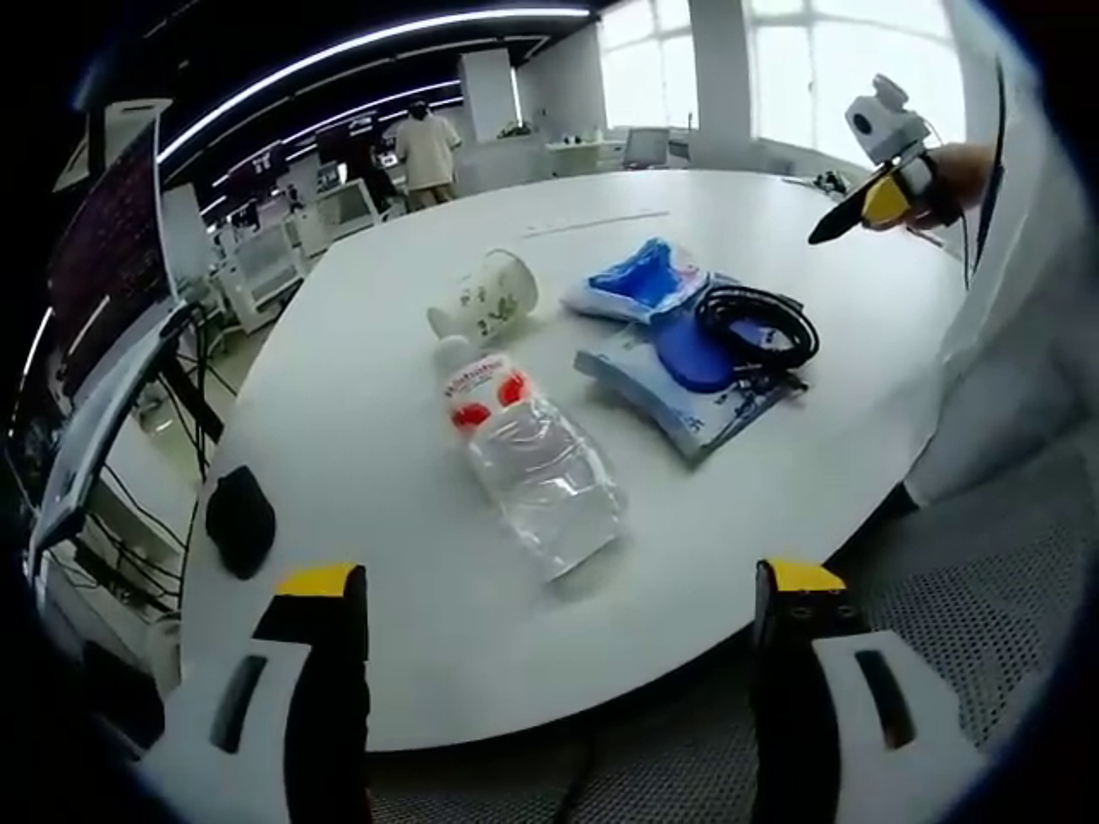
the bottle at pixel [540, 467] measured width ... 5.0 centimeters
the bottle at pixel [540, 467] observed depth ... 16.3 centimeters
